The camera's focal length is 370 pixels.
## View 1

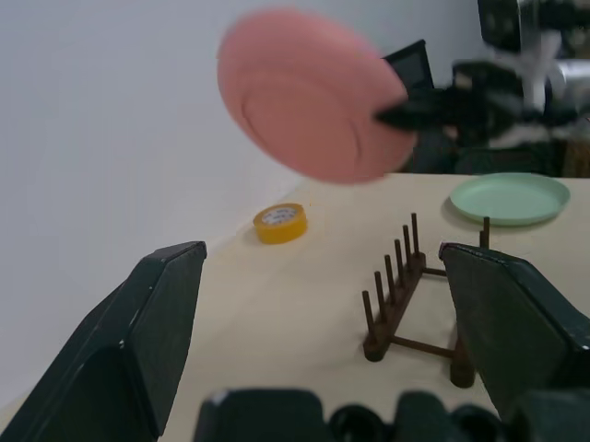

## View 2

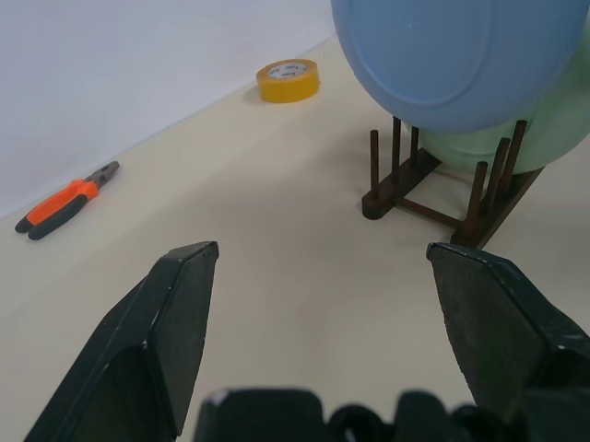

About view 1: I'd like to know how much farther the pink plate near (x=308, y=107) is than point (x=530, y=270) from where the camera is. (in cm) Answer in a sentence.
Relative to point (x=530, y=270), the pink plate near (x=308, y=107) is further back by 20.9 cm.

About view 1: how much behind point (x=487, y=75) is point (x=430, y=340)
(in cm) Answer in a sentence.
The offset in depth of point (x=430, y=340) relative to point (x=487, y=75) is 14.5 cm.

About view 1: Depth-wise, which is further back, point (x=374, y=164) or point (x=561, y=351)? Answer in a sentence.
Between point (x=374, y=164) and point (x=561, y=351), the one lying at greater depth is point (x=374, y=164).

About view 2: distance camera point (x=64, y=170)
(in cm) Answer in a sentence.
Along the camera's viewing axis, point (x=64, y=170) is 49.2 cm out.

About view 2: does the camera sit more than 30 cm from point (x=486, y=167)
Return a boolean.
False

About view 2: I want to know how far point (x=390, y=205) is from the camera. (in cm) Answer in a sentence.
From the lens, point (x=390, y=205) is about 35.3 cm away.

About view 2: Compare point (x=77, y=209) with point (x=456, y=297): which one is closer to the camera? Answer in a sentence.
Depth-wise, of point (x=77, y=209) and point (x=456, y=297), the nearer is point (x=456, y=297).

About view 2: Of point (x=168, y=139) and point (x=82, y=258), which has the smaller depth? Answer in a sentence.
Comparing how far point (x=168, y=139) and point (x=82, y=258) are from the camera, the nearer is point (x=82, y=258).

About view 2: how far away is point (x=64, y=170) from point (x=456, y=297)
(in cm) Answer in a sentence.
The straight-line distance between point (x=456, y=297) and point (x=64, y=170) is 54.3 cm.

